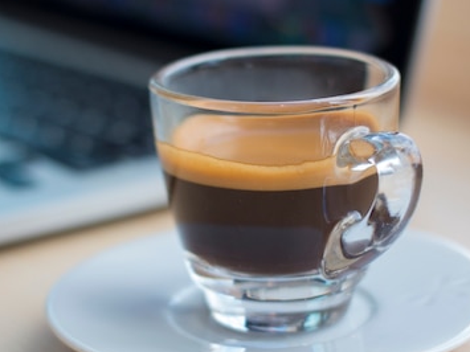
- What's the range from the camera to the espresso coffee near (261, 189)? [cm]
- It's 41.8cm away.
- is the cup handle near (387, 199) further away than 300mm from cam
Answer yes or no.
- yes
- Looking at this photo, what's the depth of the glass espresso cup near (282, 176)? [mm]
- Depth: 415mm.
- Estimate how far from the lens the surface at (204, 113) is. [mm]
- It's 419mm away.
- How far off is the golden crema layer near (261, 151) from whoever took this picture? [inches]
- Roughly 16.4in from the viewpoint.
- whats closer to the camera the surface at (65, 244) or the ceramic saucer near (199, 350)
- The nearer one is the ceramic saucer near (199, 350).
